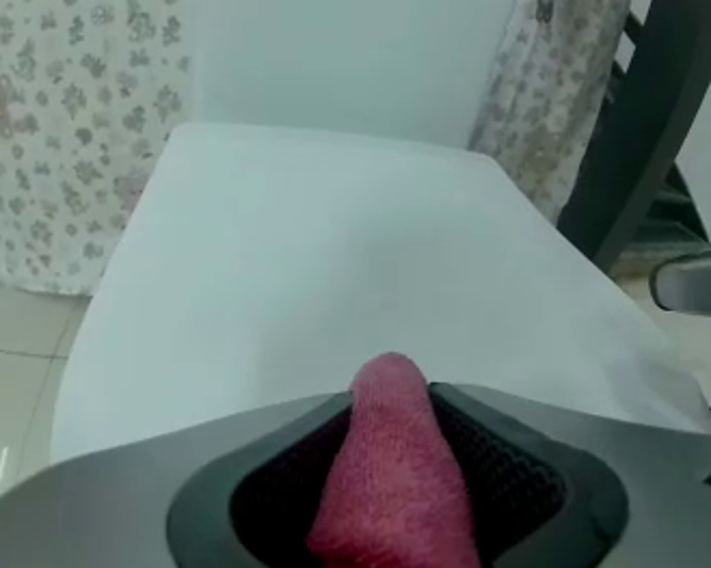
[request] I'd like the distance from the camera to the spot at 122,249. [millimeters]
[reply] 173 mm
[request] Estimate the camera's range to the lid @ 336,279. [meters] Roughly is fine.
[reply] 0.19 m
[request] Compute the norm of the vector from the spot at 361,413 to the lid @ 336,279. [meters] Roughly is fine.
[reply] 0.10 m
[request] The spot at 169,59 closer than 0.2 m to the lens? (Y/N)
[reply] N
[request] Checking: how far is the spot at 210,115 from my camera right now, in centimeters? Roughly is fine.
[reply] 30 cm
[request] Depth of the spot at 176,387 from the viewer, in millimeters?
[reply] 136 mm
